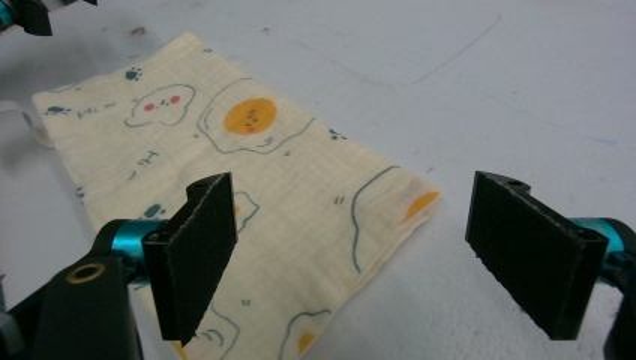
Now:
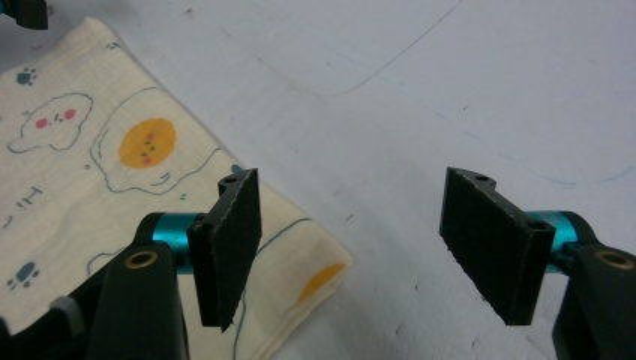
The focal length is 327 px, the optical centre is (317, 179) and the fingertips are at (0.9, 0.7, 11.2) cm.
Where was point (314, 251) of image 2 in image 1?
[411, 186]
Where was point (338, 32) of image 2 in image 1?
[398, 42]
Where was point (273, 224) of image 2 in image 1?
[372, 169]
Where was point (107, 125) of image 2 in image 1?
[210, 105]
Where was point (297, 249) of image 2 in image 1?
[395, 185]
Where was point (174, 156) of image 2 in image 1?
[276, 125]
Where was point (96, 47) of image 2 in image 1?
[194, 51]
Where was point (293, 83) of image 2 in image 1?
[366, 78]
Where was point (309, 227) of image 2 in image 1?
[401, 171]
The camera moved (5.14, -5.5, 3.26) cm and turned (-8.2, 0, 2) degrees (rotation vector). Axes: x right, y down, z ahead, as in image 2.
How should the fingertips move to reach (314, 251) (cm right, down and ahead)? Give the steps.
In image 1: (411, 186)
Lens distortion: small
Without the rotation = (411, 186) rotated by (8.2, 0, -2) degrees = (411, 136)
Shift in y = 136 - 251 = -115 px
Pixels from centre = 136 - 179 = -43 px
Depth = (focal length × move down - pixels from centre × move ahead) / shift = (327 × (-5.5) - (-43) × 3.26) / (-115) = (-1798.5 - (-140.18)) / (-115) = -1658.32 / (-115) = 14.4 cm
Right of the camera = (x - centre x) × depth / focal length = (314 - 317) × 14.4 / 327 = -0.1 cm
Down from the camera = (y - centre y) × depth / focal length = (251 - 179) × 14.4 / 327 = 3.2 cm
From the fingertips = (right, down, depth) - fingertips = (-0.1, 3.2, 14.4) - (0.9, 0.7, 11.2) = (-1.0, 2.5, 3.2) cm
Would closing now pinch that exact spot? no
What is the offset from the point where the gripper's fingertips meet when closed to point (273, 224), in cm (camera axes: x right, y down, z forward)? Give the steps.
In image 1: (372, 169)
Lens distortion: small
Without the rotation = (372, 169) rotated by (8.2, 0, -2) degrees = (372, 120)
Shift in y = 120 - 224 = -104 px
Pixels from centre = 120 - 179 = -59 px
Depth = (focal length × move down - pixels from centre × move ahead) / shift = (327 × (-5.5) - (-59) × 3.26) / (-104) = (-1798.5 - (-192.34)) / (-104) = -1606.16 / (-104) = 15.4 cm
Right of the camera = (x - centre x) × depth / focal length = (273 - 317) × 15.4 / 327 = -2.1 cm
Down from the camera = (y - centre y) × depth / focal length = (224 - 179) × 15.4 / 327 = 2.1 cm
From the fingertips = (right, down, depth) - fingertips = (-2.1, 2.1, 15.4) - (0.9, 0.7, 11.2) = (-3.0, 1.4, 4.2) cm
Would closing now pinch that exact spot? no
